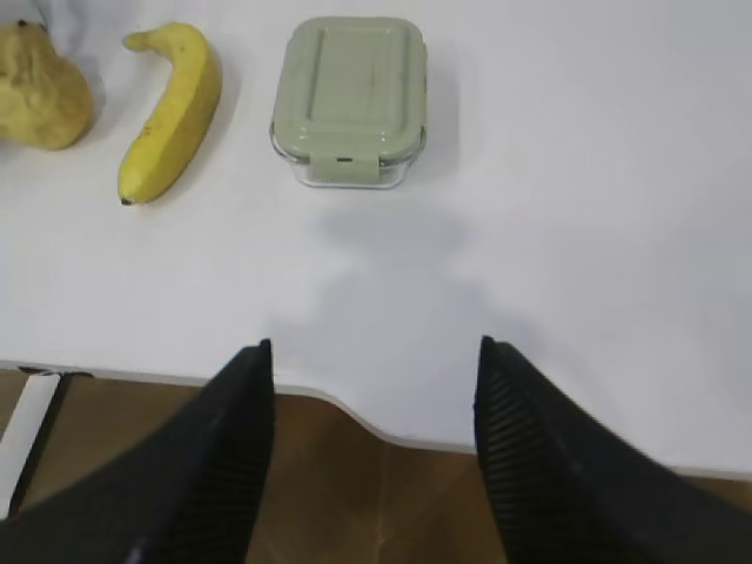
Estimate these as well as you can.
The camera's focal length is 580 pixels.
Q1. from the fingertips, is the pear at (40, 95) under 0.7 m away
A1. yep

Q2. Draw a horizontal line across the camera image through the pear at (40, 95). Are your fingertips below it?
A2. yep

